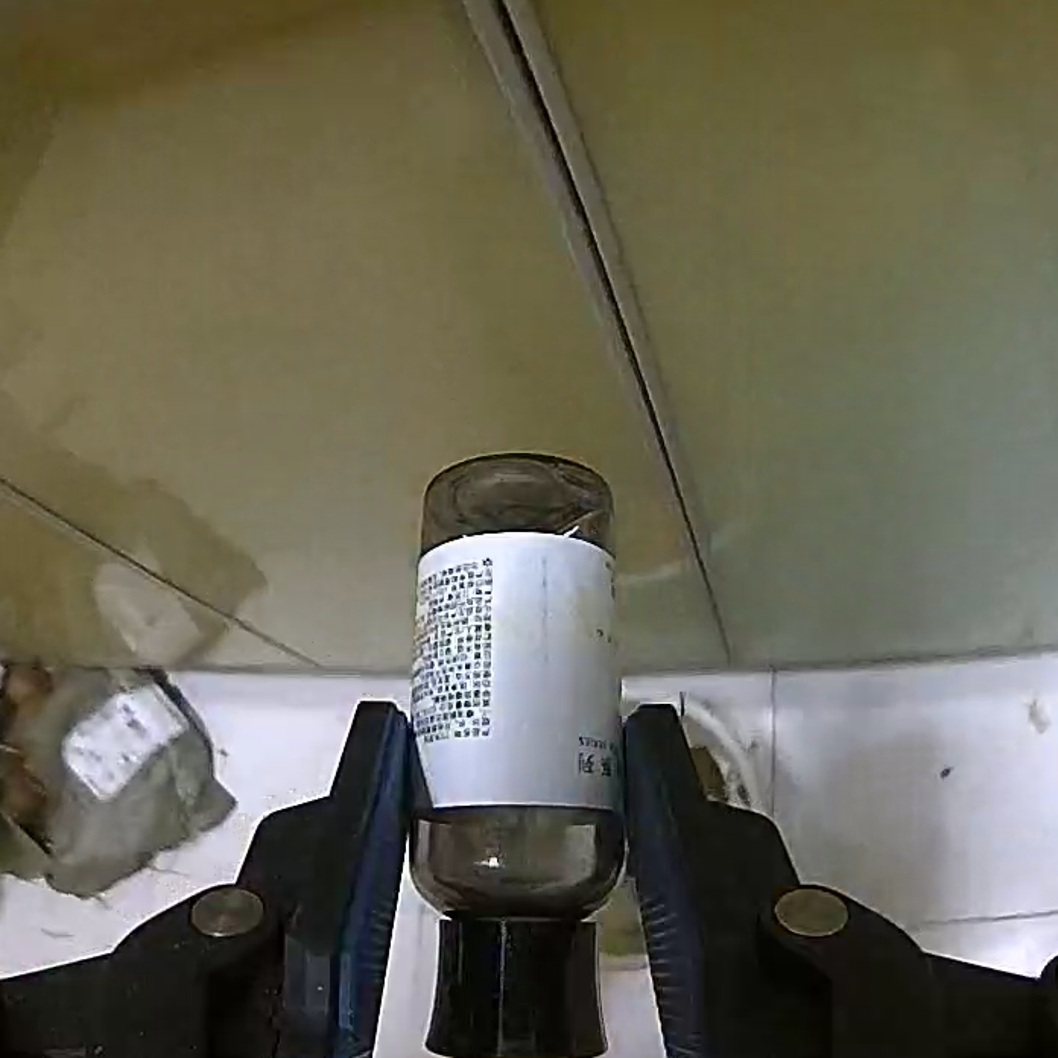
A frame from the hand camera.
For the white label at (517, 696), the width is 1 inch.
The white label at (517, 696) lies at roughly 4 inches from the camera.
